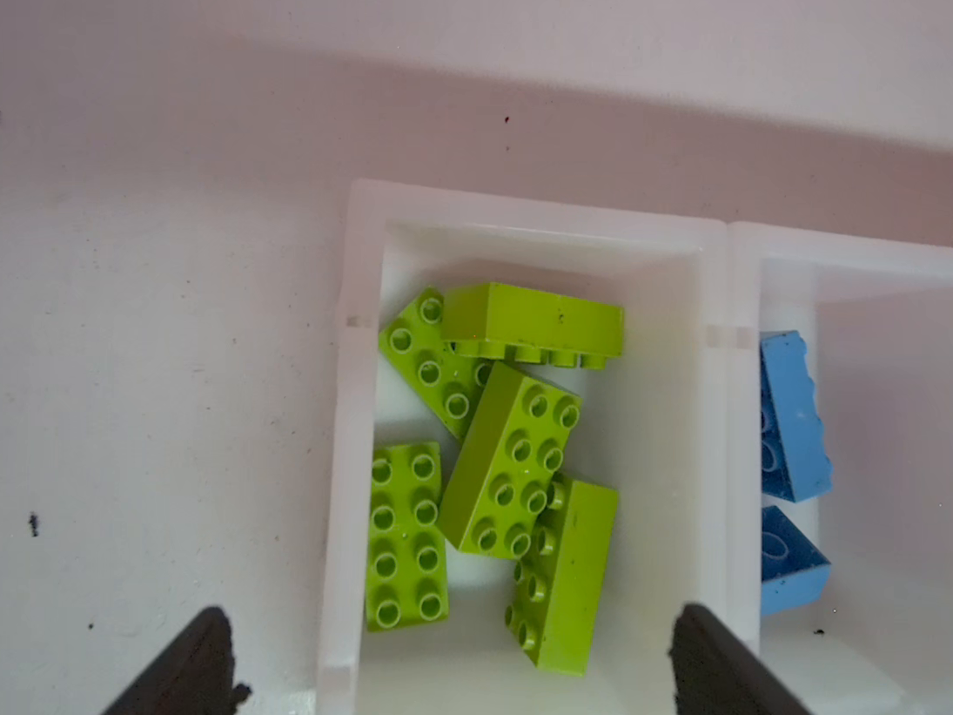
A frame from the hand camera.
- If this image were split down the middle into two tiles, which tile would hold the small blue brick seen at [793, 432], left or right?
= right
- An arrow drawn on the photo from the small blue brick seen at [793, 432] to the lime green lego seen at [549, 613] points which way horizontally, left or right?
= left
